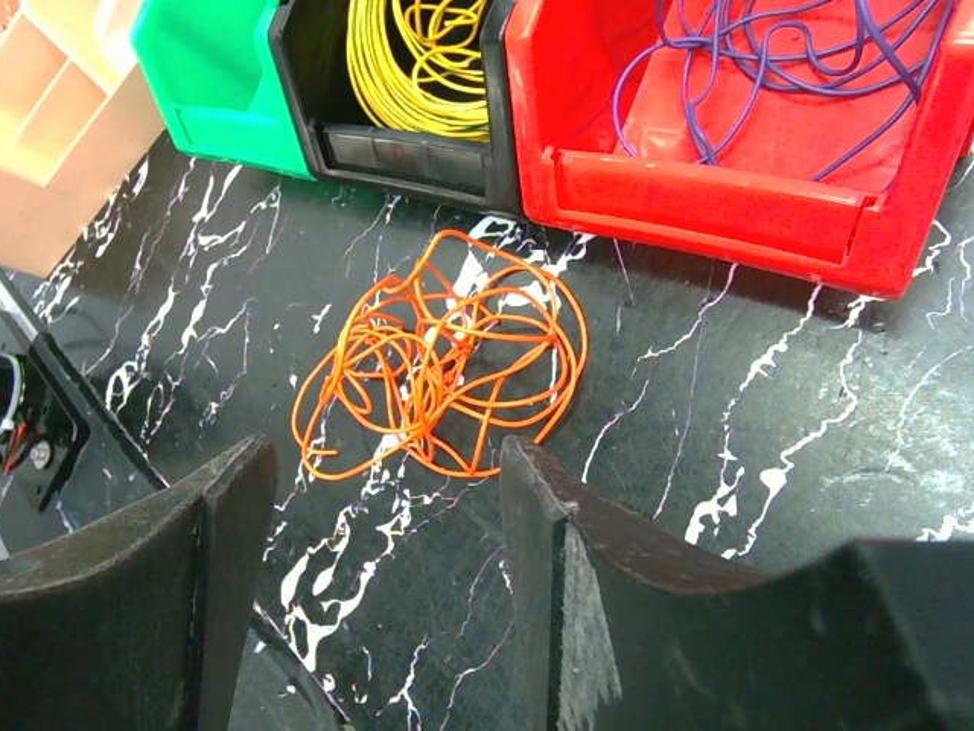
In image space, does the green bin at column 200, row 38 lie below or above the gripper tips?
The green bin at column 200, row 38 appears above the gripper tips in the picture.

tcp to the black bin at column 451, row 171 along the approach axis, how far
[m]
Around 0.145 m to go.

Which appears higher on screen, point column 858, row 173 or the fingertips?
In the picture, point column 858, row 173 appears higher than the fingertips.

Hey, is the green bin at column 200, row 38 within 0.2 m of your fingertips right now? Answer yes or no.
No

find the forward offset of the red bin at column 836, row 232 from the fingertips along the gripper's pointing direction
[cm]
About 5.9 cm, forward only.

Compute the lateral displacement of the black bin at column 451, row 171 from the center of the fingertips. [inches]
From here, 0.9 in right.

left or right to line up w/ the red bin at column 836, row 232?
I'm going with right.

